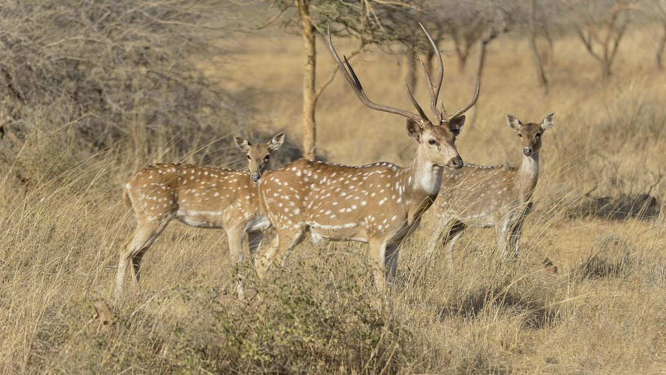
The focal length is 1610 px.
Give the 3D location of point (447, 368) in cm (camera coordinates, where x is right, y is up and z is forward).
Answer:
(72, -114, 1017)

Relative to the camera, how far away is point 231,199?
1468 centimetres

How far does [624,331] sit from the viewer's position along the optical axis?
457 inches

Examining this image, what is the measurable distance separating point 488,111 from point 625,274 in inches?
753

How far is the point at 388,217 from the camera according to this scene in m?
12.4

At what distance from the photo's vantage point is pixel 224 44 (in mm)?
23328

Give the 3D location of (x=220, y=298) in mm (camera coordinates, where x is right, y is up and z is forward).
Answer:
(-761, -753, 10914)

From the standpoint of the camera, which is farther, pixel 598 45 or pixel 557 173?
pixel 598 45

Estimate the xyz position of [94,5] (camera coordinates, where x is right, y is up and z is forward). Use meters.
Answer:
(-2.99, 2.29, 20.20)

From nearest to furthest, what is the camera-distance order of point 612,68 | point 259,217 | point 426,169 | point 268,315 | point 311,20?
point 268,315
point 426,169
point 259,217
point 311,20
point 612,68

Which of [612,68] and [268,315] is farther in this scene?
[612,68]

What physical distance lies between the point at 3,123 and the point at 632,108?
11.3m

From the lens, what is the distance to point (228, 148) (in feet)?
68.7

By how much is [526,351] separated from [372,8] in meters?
8.21

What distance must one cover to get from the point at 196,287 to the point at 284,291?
669 millimetres

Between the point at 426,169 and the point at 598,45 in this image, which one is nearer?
the point at 426,169

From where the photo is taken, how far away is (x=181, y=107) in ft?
70.2

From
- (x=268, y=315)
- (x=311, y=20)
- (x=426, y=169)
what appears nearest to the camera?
(x=268, y=315)

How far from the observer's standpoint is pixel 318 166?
1377 centimetres

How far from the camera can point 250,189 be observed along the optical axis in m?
14.8

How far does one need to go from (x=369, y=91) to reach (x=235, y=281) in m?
41.4

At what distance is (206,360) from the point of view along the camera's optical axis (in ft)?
30.6

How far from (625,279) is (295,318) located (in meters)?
5.25
